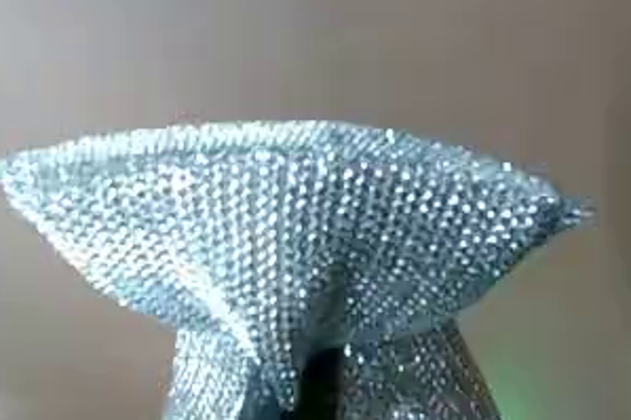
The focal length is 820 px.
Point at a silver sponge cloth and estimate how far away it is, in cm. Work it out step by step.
Position in the image: (281, 241)
Edge pixels: (281, 405), (292, 122)
Apparent size = sqrt((292 - 281)^2 + (405 - 122)^2) = 283 px
Actual size ≈ 4.4 cm
Distance = focal length * actual size / apparent size = 820 * 4.4 / 283 = 12.7 cm
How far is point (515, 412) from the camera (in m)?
0.480
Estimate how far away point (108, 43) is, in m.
0.304
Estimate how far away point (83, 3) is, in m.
0.290
